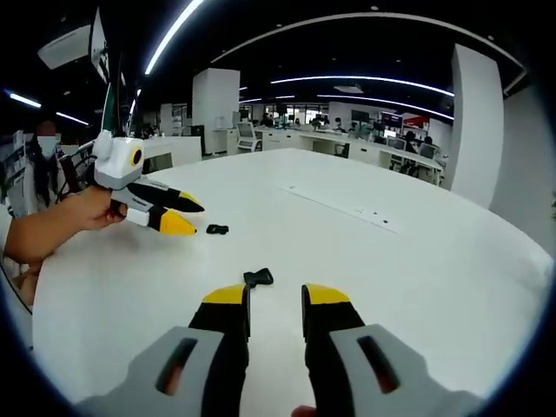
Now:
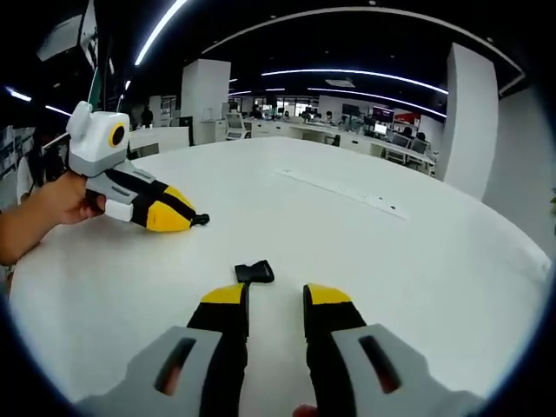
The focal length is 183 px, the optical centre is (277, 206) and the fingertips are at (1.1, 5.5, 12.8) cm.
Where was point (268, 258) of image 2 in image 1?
[270, 266]
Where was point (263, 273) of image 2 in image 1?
[265, 278]
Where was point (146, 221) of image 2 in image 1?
[159, 227]
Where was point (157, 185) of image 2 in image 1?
[172, 193]
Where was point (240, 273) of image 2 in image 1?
[247, 279]
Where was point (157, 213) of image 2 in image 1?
[169, 219]
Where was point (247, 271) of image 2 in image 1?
[252, 277]
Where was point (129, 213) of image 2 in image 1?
[145, 219]
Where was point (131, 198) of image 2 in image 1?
[148, 207]
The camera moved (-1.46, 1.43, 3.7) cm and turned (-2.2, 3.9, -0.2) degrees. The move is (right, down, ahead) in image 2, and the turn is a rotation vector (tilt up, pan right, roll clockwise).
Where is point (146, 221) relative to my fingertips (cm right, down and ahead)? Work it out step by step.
Match in image 1: (159, 227)
Lens distortion: too large to triangulate
Estimated depth ≈ 15.4 cm
Right of the camera ≈ -13.7 cm
Down from the camera ≈ 1.6 cm
Offset = (right, down, depth) - fingertips = (-13.7, 1.6, 15.4) - (1.1, 5.5, 12.8) = (-14.8, -3.9, 2.6) cm
Between the fingers? no
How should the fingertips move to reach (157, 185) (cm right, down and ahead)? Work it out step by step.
Match in image 1: (172, 193)
Lens distortion: too large to triangulate
Estimated depth ≈ 18.6 cm
Right of the camera ≈ -14.6 cm
Down from the camera ≈ -2.6 cm
Offset = (right, down, depth) - fingertips = (-14.6, -2.6, 18.6) - (1.1, 5.5, 12.8) = (-15.7, -8.1, 5.8) cm
Between the fingers? no
